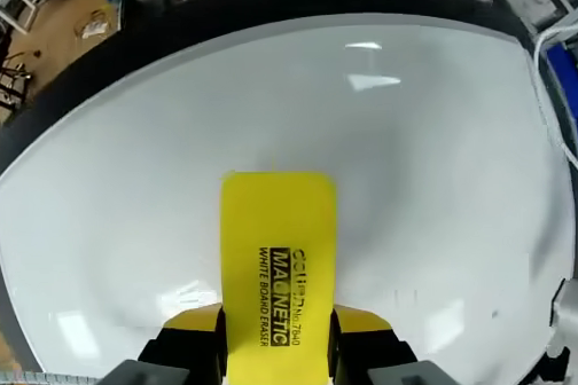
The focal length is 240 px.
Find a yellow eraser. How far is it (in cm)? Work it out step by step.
Pixel: (278, 215)
Endpoints: (221, 284), (334, 284)
Size in pixels = 334 - 221 = 113 px
Physical size ≈ 4.4 cm
Distance from the camera = focal length × physical size / size in pixels = 240 × 4.4 / 113 = 9.3 cm
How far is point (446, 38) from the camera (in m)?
0.17
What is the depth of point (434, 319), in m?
0.16
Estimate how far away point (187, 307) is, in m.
0.16
